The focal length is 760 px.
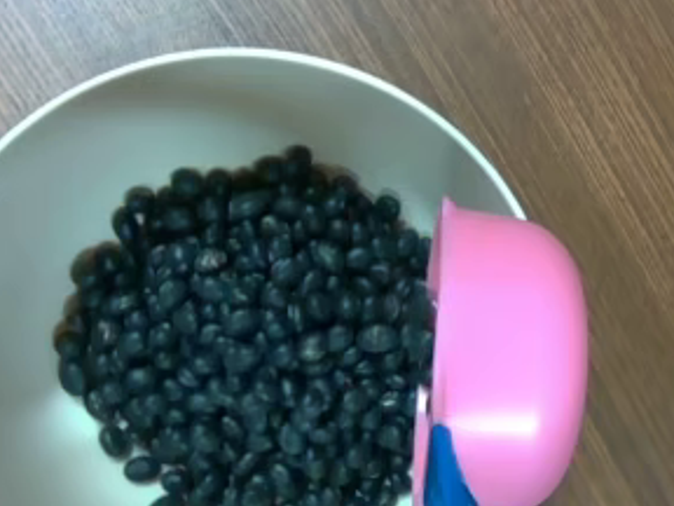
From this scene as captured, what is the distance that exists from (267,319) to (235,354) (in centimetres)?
1.5

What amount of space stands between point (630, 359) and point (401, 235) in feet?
0.431

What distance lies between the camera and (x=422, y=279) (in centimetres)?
25.5

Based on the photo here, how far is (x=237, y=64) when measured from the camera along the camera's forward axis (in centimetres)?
21.7

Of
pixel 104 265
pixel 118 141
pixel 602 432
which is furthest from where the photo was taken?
pixel 602 432

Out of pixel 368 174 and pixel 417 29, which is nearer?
pixel 368 174

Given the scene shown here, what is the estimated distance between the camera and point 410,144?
0.231 metres

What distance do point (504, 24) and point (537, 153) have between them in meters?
0.057

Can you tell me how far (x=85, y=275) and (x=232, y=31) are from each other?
0.388 ft

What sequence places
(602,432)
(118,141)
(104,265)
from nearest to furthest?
1. (118,141)
2. (104,265)
3. (602,432)

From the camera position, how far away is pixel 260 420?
24.9cm

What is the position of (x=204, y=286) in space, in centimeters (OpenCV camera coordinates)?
(-4.0, 1.1, 25.1)

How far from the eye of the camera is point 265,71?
221 millimetres

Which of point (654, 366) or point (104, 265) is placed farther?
point (654, 366)

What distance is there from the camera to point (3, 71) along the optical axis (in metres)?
0.312

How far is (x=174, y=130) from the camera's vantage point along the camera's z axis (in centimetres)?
24.3

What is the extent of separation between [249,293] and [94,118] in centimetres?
6.7

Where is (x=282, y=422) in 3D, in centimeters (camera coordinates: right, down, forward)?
(-1.7, 5.5, 25.1)

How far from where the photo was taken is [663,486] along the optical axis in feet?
1.018

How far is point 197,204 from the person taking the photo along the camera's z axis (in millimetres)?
262

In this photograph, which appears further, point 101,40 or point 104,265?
point 101,40

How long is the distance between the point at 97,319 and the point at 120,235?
0.028 metres

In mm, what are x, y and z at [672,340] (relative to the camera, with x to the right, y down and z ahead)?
(149, 39, 316)
